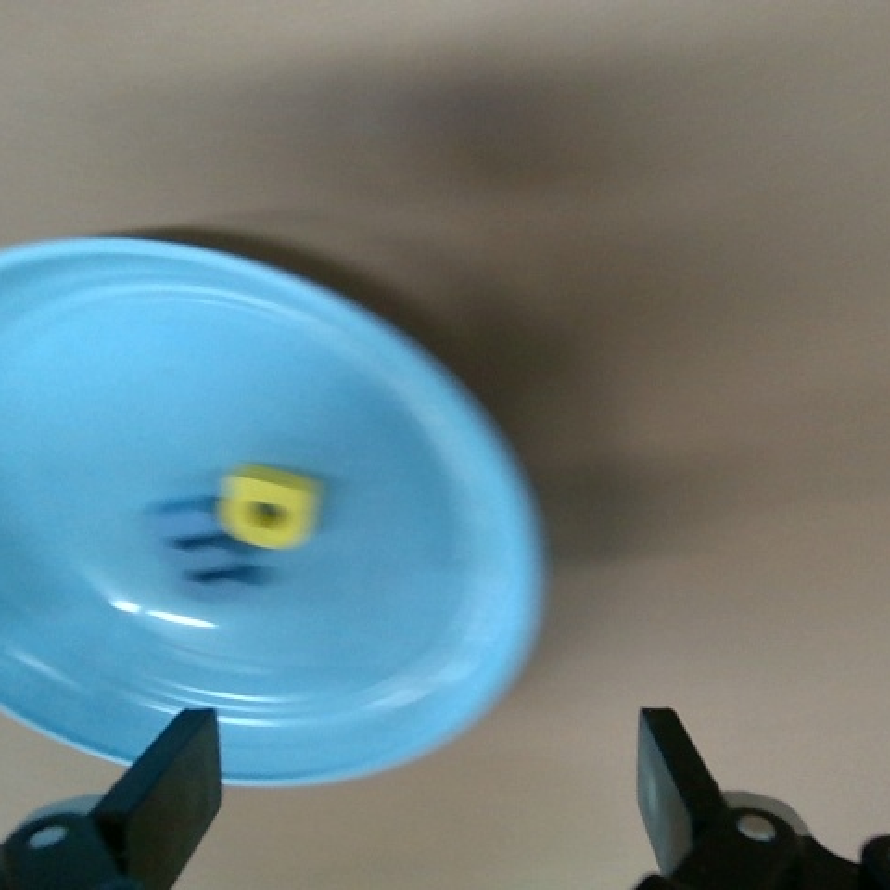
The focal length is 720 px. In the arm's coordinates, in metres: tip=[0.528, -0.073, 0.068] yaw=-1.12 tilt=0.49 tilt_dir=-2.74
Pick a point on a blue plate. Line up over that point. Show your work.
Blue plate: at (432, 649)
Going straight down, the gripper lands at: (446, 548)
Offset right in the image ≈ -0.006 m
Offset up in the image ≈ -0.040 m
Image right, in the arm's axes = (cos(yaw), sin(yaw)) = (cos(-1.12), sin(-1.12)) = (0.436, -0.900)
Image up, in the arm's axes = (-sin(yaw), cos(yaw)) = (0.900, 0.436)
Move = offset right * image right + offset up * image up = -0.006 * (0.436, -0.900) + (-0.040) * (0.900, 0.436) = (-0.039, -0.012) m
New position = tip + move = (0.528, -0.073) + (-0.039, -0.012) = (0.489, -0.085) m
Length of the move = sqrt((-0.039)^2 + (-0.012)^2) = 0.041 m
Lined up before the move (within 0.02 m)? 0.041 >= 0.02, so no
